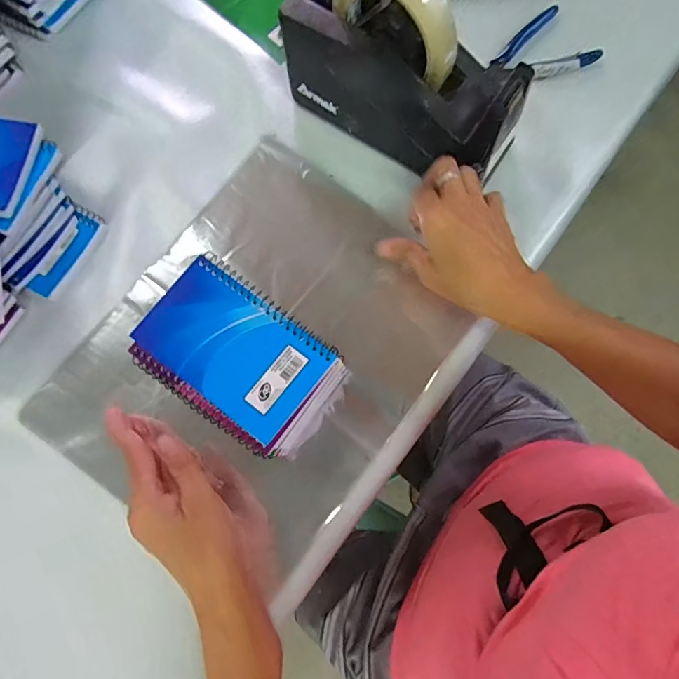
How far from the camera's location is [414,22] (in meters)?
0.34

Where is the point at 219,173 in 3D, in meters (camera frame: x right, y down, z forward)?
(-0.112, -0.154, 0.441)

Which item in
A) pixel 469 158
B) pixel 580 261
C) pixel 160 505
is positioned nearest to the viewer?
pixel 160 505

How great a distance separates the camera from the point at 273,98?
17.87 inches

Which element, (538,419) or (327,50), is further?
(538,419)

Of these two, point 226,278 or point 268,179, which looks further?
point 268,179

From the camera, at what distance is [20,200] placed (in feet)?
1.24

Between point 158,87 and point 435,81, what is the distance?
0.27 metres

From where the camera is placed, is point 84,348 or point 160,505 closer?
point 160,505

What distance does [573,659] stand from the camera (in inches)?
8.33

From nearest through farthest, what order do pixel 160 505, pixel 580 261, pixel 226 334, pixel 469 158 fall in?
pixel 160 505 < pixel 226 334 < pixel 469 158 < pixel 580 261

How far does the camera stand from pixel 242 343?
0.33 meters

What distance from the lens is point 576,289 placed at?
4.462ft

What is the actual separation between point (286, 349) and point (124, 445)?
13.1cm

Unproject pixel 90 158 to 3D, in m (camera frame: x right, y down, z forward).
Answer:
(-0.228, -0.164, 0.440)

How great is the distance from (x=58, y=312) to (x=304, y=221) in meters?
0.23

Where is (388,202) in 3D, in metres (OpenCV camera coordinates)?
(0.047, -0.125, 0.424)

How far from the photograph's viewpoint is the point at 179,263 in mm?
412

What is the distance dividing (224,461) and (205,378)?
0.385ft

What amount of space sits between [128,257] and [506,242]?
323 millimetres

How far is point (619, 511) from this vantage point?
0.36 meters

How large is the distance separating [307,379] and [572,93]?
0.39 m

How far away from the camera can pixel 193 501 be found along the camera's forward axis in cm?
30.1
